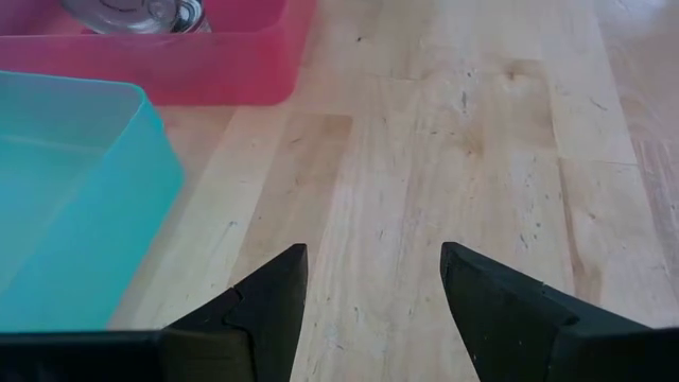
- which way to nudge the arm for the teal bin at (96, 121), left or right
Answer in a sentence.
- To center on the teal bin, the arm must translate left.
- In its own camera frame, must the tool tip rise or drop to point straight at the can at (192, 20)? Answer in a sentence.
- The gripper, to aim squarely at the can at (192, 20), must move in the image up.
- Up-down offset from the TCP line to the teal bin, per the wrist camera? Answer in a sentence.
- In the eye-in-hand camera, the up/down gap between the gripper's aim and the teal bin is 24 millimeters up.
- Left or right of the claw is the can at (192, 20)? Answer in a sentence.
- To bring the tool in line with the can at (192, 20), nudge it left.
